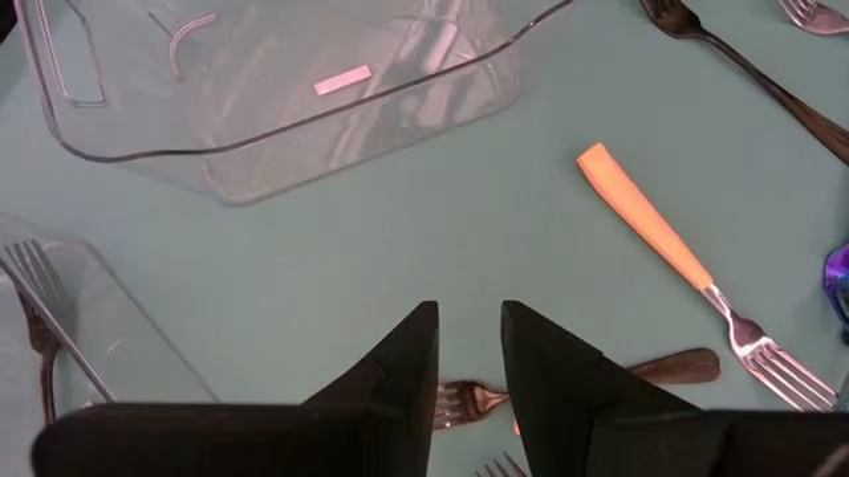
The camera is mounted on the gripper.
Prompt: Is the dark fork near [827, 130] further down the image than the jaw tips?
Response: no

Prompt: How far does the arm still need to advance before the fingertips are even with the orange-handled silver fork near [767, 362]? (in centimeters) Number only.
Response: 12

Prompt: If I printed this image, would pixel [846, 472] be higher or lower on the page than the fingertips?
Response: lower

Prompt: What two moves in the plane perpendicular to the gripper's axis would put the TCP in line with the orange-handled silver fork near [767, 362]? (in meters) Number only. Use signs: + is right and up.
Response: [0.19, -0.10]

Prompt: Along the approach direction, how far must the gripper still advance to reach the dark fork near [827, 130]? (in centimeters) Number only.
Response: 20

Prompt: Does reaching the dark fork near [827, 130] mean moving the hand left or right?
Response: right

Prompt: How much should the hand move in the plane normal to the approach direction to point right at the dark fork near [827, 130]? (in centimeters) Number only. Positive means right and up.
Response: [25, 3]

